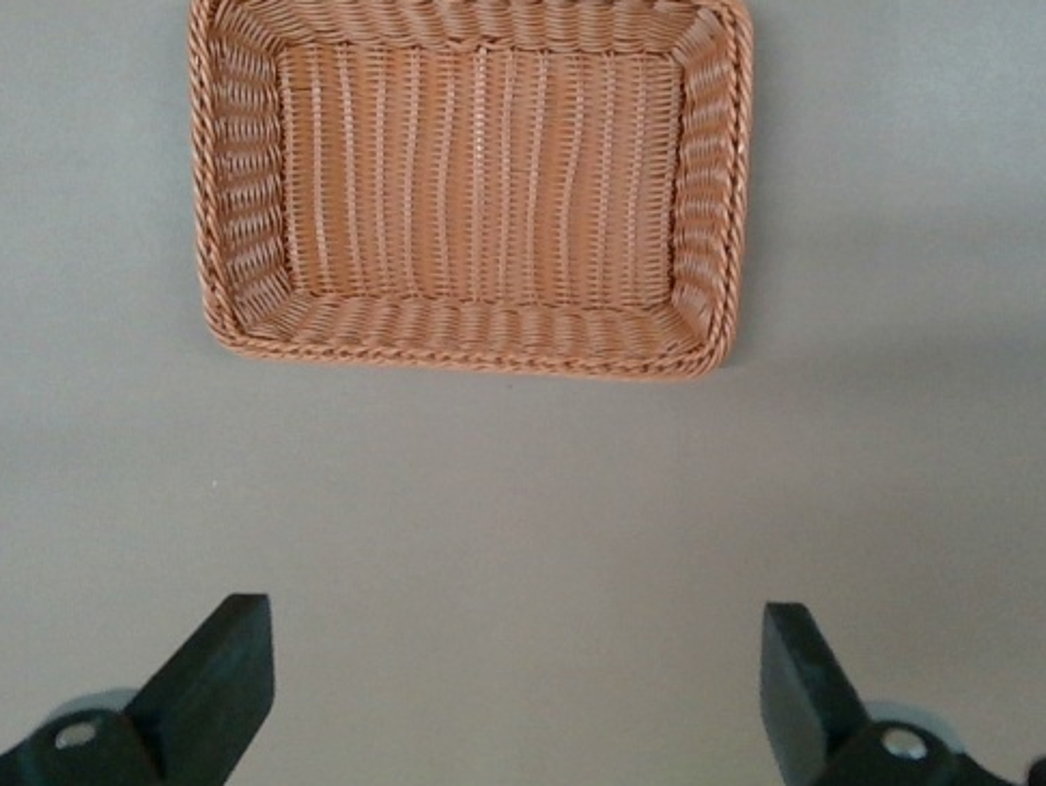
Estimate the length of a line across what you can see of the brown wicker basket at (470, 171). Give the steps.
Actual size ≈ 35.0 cm
Edge pixels: (193, 159), (746, 180)
Size in the image = sqrt((746 - 193)^2 + (180 - 159)^2) = 553 px
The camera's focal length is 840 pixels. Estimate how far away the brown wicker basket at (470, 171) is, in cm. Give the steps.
Distance from the camera = focal length * actual size / size in the image = 840 * 35.0 / 553 = 53.2 cm
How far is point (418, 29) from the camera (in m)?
0.55
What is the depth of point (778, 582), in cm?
62.8
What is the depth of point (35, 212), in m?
0.60
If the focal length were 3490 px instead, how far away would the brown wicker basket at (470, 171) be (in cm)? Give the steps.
Distance from the camera = focal length * actual size / size in the image = 3490 * 35.0 / 553 = 220.9 cm
